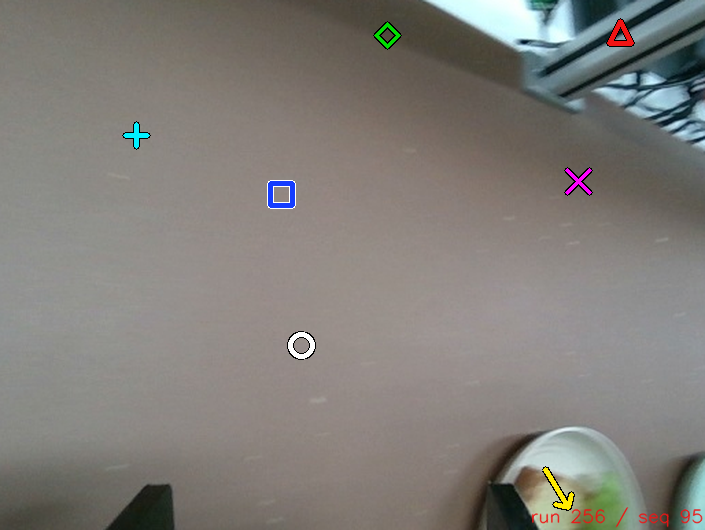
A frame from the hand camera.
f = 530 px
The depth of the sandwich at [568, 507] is 38 centimeters.
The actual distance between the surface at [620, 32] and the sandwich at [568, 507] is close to 38 centimeters.
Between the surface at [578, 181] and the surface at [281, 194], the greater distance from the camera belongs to the surface at [578, 181].
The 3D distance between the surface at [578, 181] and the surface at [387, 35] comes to 24 centimeters.
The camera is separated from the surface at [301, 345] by 32 centimeters.
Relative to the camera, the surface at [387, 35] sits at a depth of 41 centimeters.
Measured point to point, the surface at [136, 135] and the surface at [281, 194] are 9 centimeters apart.
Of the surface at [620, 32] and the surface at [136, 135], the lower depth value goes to the surface at [136, 135].
